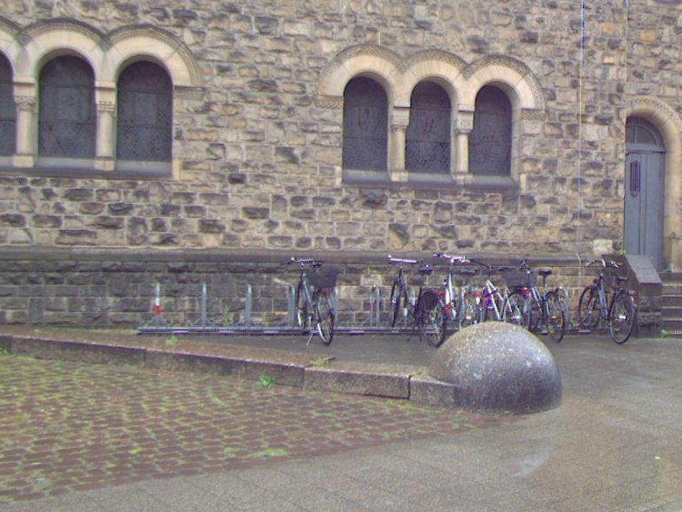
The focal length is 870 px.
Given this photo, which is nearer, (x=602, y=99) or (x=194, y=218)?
(x=194, y=218)

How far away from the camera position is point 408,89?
43.4 ft

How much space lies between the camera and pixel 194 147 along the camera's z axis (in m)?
12.7

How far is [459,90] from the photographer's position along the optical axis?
13381 millimetres

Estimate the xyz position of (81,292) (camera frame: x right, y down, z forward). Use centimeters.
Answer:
(-351, 47, 1232)

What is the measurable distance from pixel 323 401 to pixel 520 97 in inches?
292

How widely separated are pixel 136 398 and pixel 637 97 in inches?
431

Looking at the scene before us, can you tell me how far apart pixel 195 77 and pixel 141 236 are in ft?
7.52

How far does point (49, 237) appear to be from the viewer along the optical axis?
12328 mm

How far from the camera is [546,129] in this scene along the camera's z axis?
44.6 ft

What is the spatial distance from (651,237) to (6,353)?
11.0 meters

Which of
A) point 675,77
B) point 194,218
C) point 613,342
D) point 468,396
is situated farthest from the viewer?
point 675,77

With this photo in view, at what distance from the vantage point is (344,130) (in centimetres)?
1348

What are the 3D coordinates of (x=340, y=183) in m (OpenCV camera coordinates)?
(0.01, -1.04, 13.07)

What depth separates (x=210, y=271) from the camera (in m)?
12.6

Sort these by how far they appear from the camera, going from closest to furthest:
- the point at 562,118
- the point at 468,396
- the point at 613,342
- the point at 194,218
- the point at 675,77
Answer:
the point at 468,396
the point at 613,342
the point at 194,218
the point at 562,118
the point at 675,77

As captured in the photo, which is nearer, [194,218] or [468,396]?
[468,396]

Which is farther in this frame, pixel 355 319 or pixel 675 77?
pixel 675 77

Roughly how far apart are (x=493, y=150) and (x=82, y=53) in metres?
6.24

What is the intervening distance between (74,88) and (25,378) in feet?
19.0

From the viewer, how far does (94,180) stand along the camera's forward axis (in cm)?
1244

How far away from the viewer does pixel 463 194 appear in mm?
13399

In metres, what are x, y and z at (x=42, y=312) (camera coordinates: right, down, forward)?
(-3.98, 0.73, 12.21)
